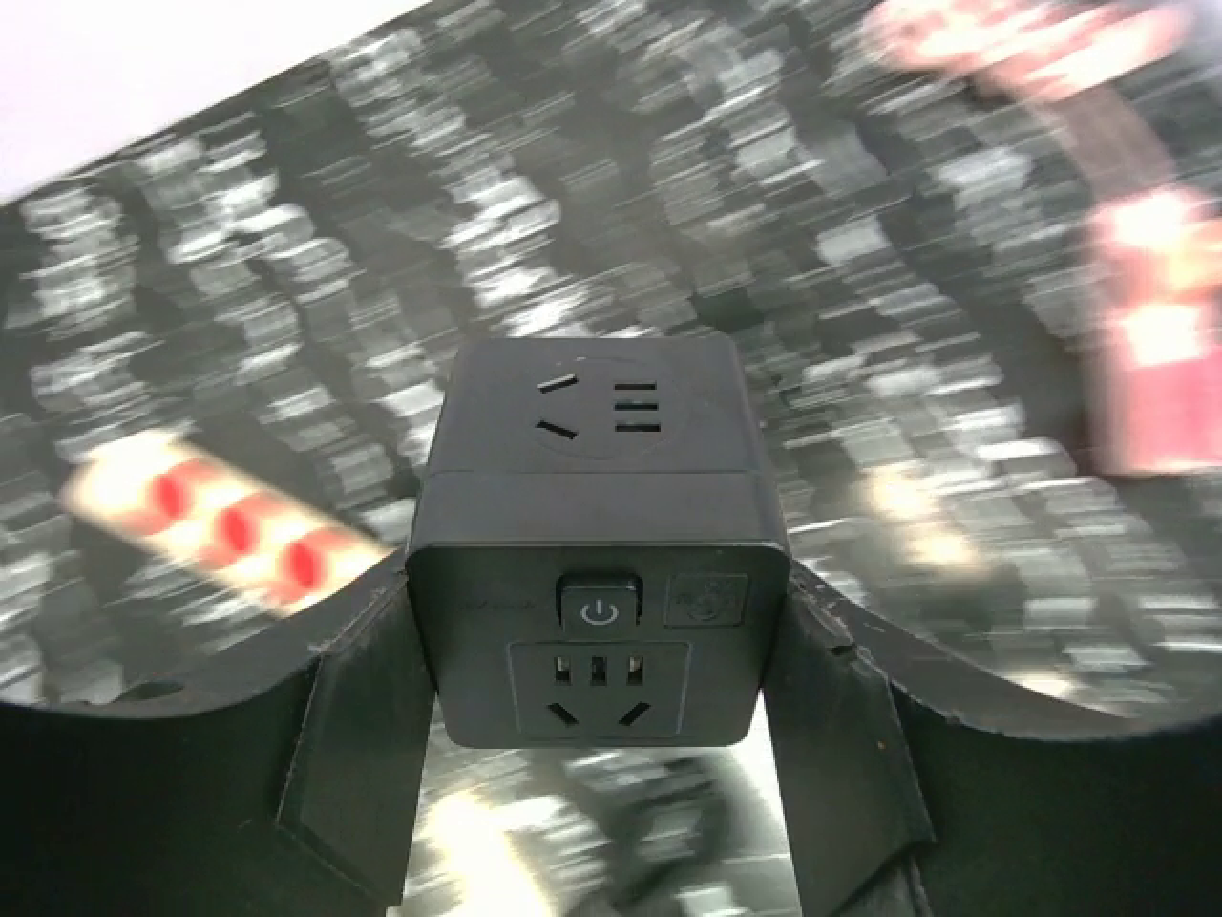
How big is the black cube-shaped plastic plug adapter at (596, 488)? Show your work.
True span ≈ 7.8 cm
Edges: (595, 340), (599, 746)
Span in the image = sqrt((599 - 595)^2 + (746 - 340)^2) = 406 px
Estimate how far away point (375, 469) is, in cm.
47.1
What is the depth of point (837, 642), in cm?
9.5
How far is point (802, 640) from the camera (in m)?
0.111
